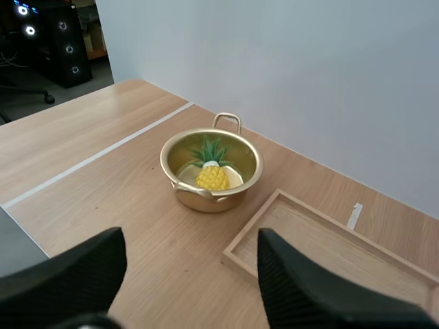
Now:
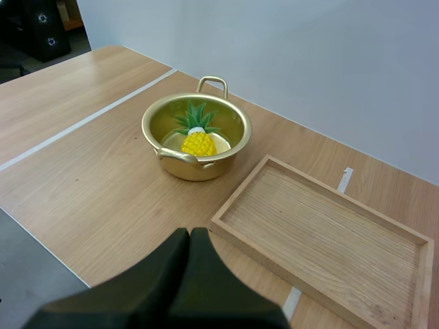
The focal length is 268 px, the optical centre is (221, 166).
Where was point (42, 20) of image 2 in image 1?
[69, 51]
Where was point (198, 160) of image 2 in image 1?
[212, 194]
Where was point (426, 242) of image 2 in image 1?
[438, 284]
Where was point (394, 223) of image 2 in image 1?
[404, 262]
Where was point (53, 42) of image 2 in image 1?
[76, 71]
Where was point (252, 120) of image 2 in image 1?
[263, 155]
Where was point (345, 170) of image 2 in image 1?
[354, 206]
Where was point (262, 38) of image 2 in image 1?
[274, 78]
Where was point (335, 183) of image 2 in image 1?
[345, 219]
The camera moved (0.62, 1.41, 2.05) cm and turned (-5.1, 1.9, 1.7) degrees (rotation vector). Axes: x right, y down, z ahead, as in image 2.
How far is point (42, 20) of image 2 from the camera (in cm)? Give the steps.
Match in image 1: (69, 51)
Lens distortion: small
Corrected for the turn = (69, 51) rotated by (5.1, -1.9, -1.7) degrees = (46, 24)
Parallax in x = 46 - 42 = 4 px, too small to triangulate
Estimated depth: about 178.2 cm
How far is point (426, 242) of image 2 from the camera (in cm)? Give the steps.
Match in image 1: (438, 284)
Lens distortion: small
Corrected for the turn = (438, 284) rotated by (5.1, -1.9, -1.7) degrees = (420, 248)
Parallax in x = 420 - 426 = -6 px, too small to triangulate
Estimated depth: about 35.7 cm
